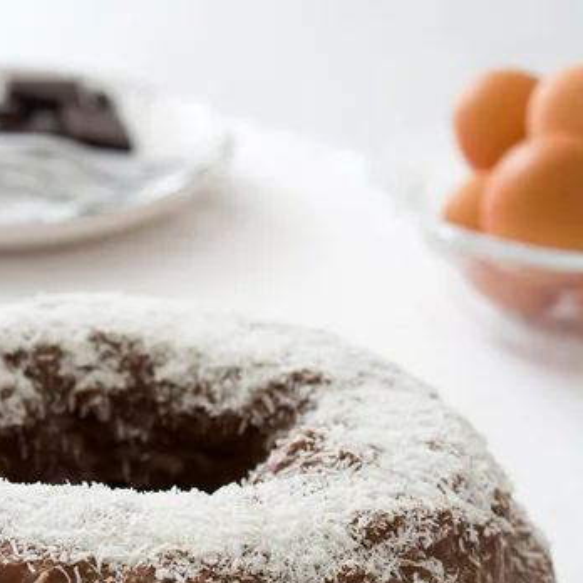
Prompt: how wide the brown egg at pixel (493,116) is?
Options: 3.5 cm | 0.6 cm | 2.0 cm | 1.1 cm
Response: 3.5 cm

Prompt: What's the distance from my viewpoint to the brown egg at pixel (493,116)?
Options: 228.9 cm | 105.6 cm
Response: 105.6 cm

